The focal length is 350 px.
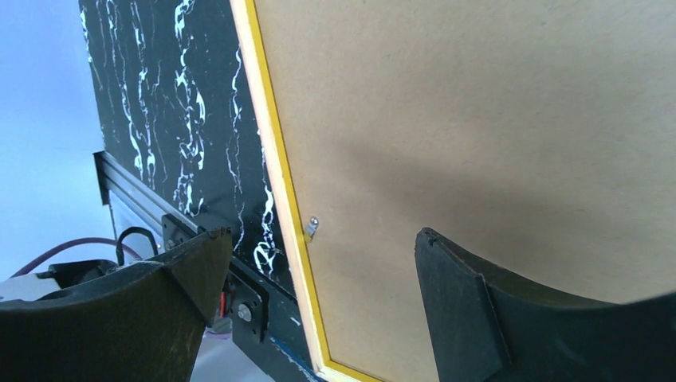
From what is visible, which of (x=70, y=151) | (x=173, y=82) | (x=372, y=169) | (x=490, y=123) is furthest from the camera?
(x=70, y=151)

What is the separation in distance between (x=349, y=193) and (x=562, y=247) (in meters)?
0.116

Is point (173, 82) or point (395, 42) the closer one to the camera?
point (395, 42)

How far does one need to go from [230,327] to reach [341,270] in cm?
23.7

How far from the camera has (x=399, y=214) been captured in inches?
7.79

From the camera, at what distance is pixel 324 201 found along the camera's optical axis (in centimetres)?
23.3

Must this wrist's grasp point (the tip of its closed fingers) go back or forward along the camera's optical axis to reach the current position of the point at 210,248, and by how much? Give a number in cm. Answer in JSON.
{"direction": "back", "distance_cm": 2.5}

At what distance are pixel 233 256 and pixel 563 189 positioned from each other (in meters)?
0.307

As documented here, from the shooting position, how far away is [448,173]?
173 mm

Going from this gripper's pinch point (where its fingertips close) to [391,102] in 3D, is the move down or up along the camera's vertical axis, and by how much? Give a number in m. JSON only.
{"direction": "up", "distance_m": 0.066}

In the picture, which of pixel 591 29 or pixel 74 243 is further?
pixel 74 243

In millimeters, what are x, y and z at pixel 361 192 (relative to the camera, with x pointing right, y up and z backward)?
(14, 1, -211)

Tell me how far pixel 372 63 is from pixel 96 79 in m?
0.459

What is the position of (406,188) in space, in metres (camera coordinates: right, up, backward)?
(0.037, 0.004, -0.190)

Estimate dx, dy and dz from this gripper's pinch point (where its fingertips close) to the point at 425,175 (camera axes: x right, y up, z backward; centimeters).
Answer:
(5.3, 2.8, -3.2)

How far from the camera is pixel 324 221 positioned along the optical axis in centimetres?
23.9

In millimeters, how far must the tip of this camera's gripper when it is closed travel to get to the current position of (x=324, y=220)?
89

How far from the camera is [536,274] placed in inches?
6.24

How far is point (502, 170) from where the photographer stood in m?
0.156

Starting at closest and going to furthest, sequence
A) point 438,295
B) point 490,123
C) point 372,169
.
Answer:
point 438,295 → point 490,123 → point 372,169

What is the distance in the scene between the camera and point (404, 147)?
0.605 feet

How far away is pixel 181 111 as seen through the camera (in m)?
0.344

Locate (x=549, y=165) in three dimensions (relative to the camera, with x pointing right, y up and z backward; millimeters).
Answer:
(88, 12, -144)

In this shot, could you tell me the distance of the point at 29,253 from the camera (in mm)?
519

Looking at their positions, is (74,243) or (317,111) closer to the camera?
(317,111)

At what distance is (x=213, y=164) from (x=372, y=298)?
0.202 metres

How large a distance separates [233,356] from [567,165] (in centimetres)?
42.1
